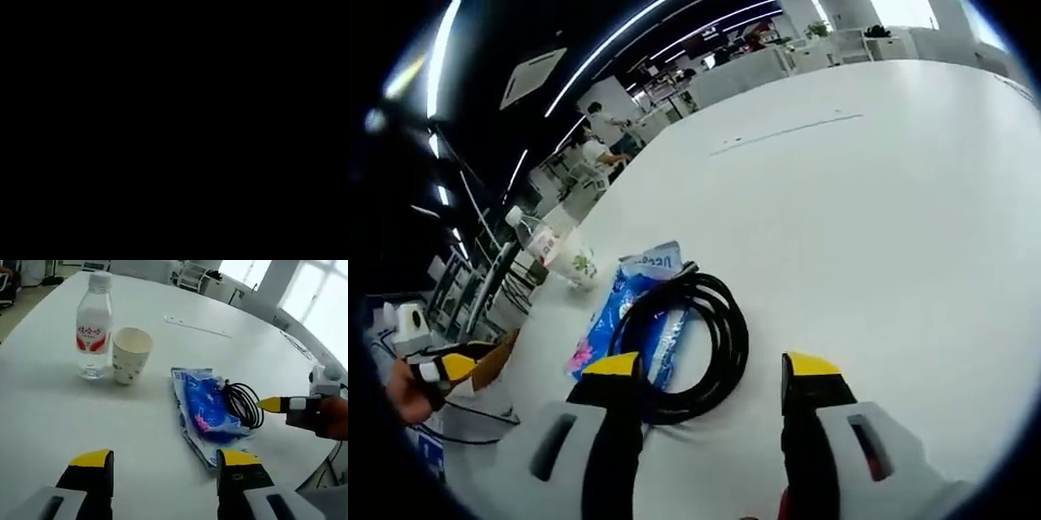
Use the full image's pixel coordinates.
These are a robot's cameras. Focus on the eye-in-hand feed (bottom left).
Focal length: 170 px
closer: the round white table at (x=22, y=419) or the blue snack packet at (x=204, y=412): the round white table
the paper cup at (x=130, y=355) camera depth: 24.3 centimetres
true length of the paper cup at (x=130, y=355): 9.8 centimetres
